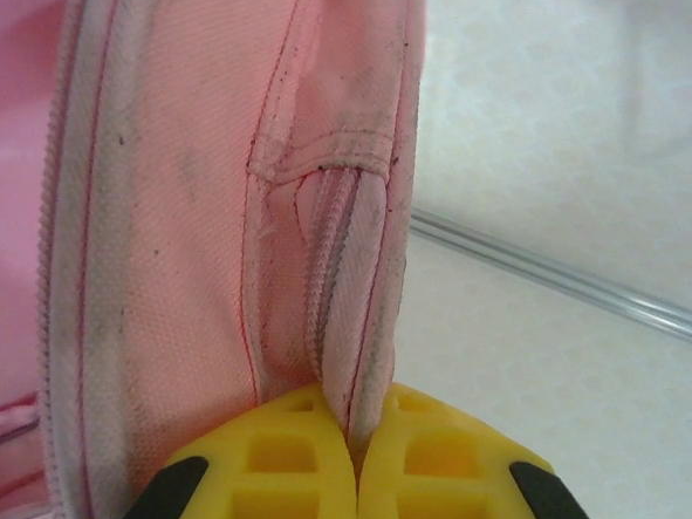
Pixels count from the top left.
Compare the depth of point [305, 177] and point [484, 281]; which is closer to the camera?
point [305, 177]
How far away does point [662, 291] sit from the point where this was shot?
682 millimeters
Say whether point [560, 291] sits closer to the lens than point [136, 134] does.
no
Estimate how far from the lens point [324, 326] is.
75 millimeters
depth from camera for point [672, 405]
665 millimeters
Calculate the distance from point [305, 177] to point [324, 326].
26 millimeters
